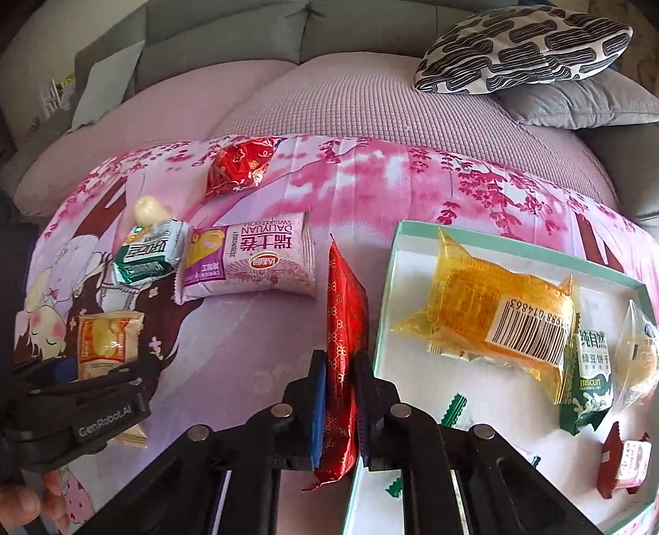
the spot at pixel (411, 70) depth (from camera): 43 cm.
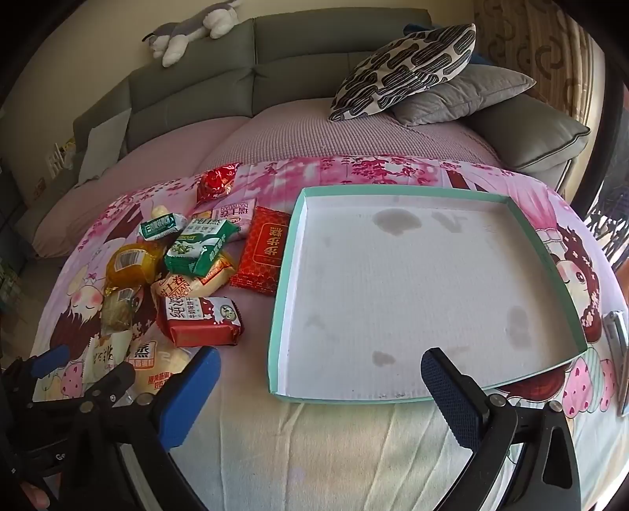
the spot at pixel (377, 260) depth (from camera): 24 cm.
